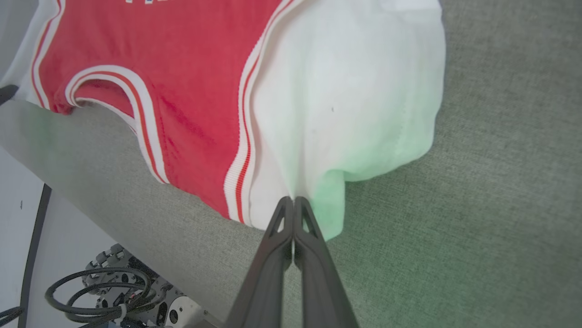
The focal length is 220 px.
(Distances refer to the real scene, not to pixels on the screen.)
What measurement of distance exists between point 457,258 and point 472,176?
0.039 meters

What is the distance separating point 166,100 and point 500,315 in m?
0.223

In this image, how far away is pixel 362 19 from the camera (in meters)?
0.102

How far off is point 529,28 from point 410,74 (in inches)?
2.20

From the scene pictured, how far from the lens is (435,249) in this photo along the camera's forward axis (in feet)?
0.347

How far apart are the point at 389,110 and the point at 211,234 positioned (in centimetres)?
13.9

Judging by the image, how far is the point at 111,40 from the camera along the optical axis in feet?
0.605

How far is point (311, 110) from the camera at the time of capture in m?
0.109

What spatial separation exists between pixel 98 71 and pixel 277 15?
16.2 cm

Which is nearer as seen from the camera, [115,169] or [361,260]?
[361,260]

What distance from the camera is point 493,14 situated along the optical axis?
0.312 ft

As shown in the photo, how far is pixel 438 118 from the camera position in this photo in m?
0.103

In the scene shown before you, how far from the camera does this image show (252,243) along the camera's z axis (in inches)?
5.75

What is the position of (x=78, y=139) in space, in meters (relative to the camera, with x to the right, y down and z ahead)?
(-0.222, -0.024, 0.227)

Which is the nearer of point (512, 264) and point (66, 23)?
point (512, 264)

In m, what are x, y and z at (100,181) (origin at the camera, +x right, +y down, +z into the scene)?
(-0.184, 0.019, 0.212)

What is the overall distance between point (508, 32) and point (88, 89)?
0.281 metres

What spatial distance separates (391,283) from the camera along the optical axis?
0.114 m

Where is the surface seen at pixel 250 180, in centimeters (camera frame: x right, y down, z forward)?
(-2.2, 1.0, 12.3)

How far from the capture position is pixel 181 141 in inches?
5.67
